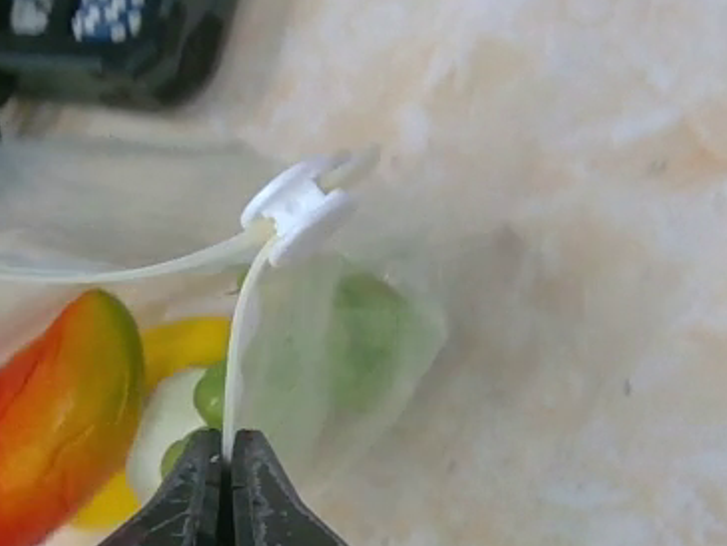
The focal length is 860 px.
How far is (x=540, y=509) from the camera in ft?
1.027

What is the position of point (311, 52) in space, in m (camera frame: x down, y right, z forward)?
(-0.100, -0.025, 0.400)

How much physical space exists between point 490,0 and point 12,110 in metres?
0.249

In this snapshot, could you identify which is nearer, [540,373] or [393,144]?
[540,373]

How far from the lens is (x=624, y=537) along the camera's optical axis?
0.993ft

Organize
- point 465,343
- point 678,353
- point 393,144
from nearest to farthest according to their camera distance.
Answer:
point 678,353
point 465,343
point 393,144

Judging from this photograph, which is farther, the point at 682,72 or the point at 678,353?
the point at 682,72

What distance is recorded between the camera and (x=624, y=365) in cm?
32.1

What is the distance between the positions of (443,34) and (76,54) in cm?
15.9

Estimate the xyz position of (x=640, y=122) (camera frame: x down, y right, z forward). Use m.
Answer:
(-0.056, 0.103, 0.346)

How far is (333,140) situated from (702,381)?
0.176 meters

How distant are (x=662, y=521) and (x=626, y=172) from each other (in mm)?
128

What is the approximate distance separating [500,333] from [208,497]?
241 millimetres

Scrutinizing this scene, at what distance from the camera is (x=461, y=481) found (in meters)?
0.324

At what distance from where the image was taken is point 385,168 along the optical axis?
0.372 m

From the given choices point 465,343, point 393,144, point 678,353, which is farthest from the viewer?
point 393,144

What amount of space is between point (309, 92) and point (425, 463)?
0.569 ft

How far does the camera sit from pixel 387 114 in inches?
14.95

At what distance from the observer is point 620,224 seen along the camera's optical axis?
337 millimetres

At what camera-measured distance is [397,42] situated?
388mm

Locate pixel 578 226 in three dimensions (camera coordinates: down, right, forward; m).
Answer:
(-0.017, 0.080, 0.341)

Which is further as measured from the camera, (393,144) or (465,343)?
(393,144)

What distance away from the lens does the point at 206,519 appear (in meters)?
0.099
